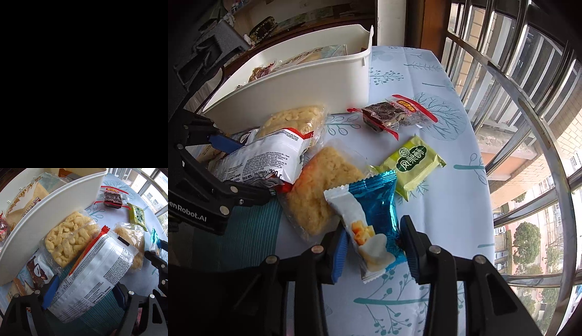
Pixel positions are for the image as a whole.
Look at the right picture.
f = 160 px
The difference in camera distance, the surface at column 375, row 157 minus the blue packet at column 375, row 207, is 6.5cm.
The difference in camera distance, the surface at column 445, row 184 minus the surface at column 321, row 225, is 3.7cm.
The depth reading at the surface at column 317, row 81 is 13.9cm.
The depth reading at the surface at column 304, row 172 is 12.6cm.
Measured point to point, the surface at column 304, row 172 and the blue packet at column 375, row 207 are 6.9cm apart.
